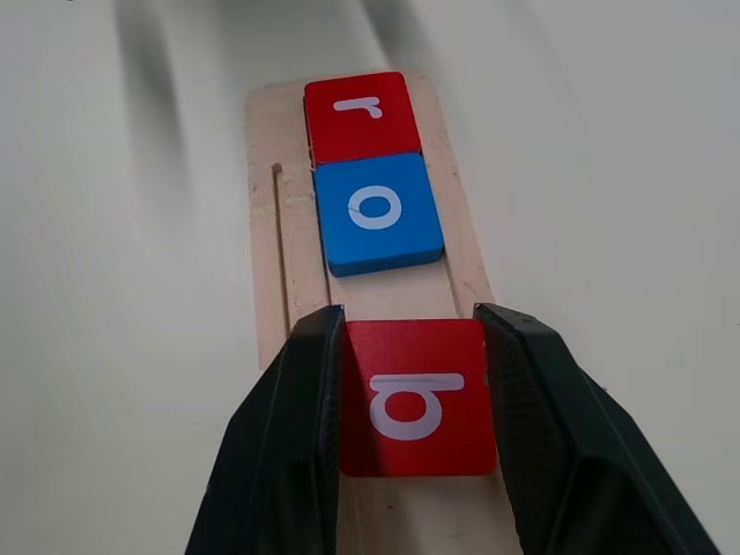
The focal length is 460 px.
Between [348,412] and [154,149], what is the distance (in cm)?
10.6

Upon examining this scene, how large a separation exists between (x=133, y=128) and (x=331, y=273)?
86 millimetres

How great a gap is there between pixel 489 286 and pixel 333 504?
0.072m

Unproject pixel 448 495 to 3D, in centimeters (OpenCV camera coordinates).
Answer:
(1.9, 4.9, 10.0)

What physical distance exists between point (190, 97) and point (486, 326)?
0.122 m

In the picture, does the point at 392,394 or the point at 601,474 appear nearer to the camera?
the point at 601,474

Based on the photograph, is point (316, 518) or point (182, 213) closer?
point (316, 518)

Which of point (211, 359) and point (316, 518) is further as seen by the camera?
point (211, 359)

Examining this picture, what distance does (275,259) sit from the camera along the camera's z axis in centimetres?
12.0

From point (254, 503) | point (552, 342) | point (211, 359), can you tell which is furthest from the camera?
point (211, 359)

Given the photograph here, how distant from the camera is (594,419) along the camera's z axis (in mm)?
62

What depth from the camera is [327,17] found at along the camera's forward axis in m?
0.163

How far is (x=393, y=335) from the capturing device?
0.093 meters

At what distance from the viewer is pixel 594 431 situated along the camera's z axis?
2.37 inches

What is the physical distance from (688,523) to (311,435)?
1.83 inches

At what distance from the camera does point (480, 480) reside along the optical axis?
0.331 feet

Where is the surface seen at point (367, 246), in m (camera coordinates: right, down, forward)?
(0.001, -0.007, 0.112)

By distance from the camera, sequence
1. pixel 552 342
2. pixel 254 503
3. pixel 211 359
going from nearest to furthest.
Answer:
pixel 254 503 < pixel 552 342 < pixel 211 359

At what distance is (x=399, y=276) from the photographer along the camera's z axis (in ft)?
0.384

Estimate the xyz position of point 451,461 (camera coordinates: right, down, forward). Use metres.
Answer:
(0.017, 0.035, 0.086)

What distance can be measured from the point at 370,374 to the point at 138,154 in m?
0.105

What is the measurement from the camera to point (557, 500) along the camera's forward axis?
2.43 inches

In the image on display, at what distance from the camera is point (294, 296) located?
0.116 metres
